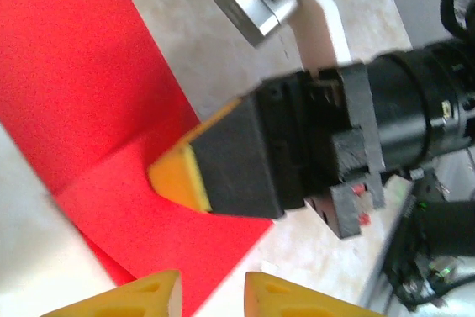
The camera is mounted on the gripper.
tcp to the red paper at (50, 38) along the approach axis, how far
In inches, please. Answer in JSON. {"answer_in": 4.0}
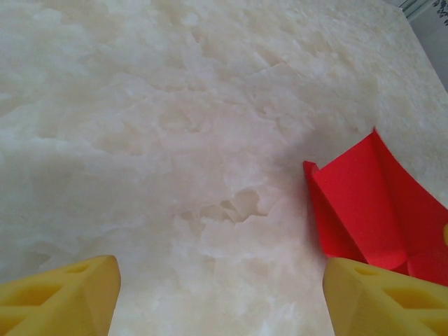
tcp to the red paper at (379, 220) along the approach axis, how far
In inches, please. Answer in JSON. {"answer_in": 4.7}
